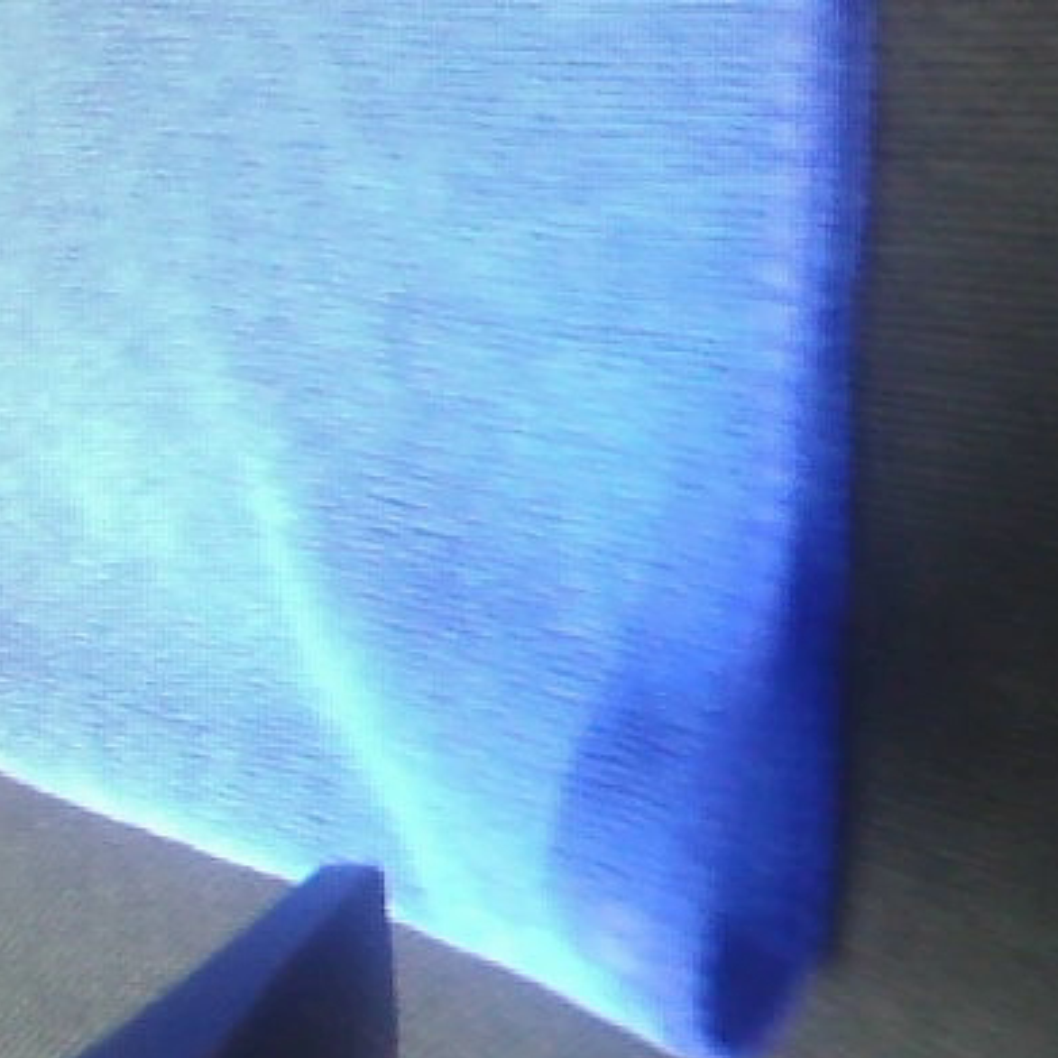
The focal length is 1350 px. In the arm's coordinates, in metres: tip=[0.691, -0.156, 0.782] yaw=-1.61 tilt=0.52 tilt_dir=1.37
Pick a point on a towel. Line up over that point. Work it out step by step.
Towel: at (361, 372)
Going straight down, the gripper lands at: (852, 836)
Gap right in the picture ≈ -0.058 m
Gap up in the picture ≈ 0.045 m
Picture right, in the arm's axes = (cos(yaw), sin(yaw)) = (cos(-1.61), sin(-1.61)) = (-0.039, -0.999)
Picture up, in the arm's axes = (-sin(yaw), cos(yaw)) = (0.999, -0.039)
Move = gap right * picture right + gap up * picture up = -0.058 * (-0.039, -0.999) + 0.045 * (0.999, -0.039) = (0.047, 0.056) m
Goal = tip + move = (0.691, -0.156) + (0.047, 0.056) = (0.738, -0.100) m
Distance to move = sqrt(0.047^2 + 0.056^2) = 0.073 m
Lined up before the move (within 0.02 m)? 0.073 >= 0.02, so no
